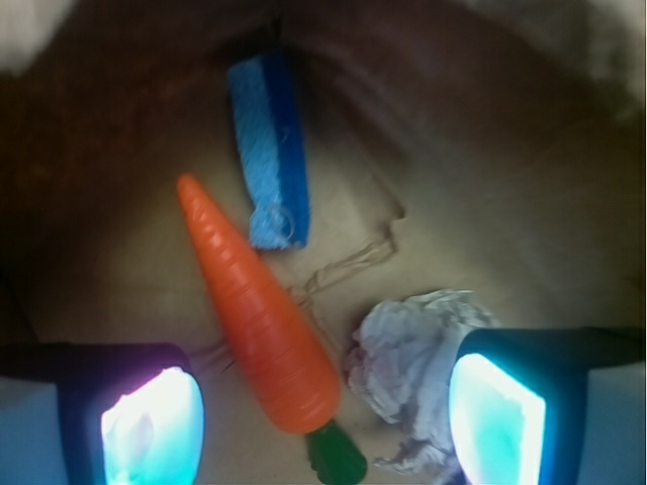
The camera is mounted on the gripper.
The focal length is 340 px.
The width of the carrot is 0.9 inches.
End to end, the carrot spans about 3.7 inches.
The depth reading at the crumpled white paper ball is 4.1 inches.
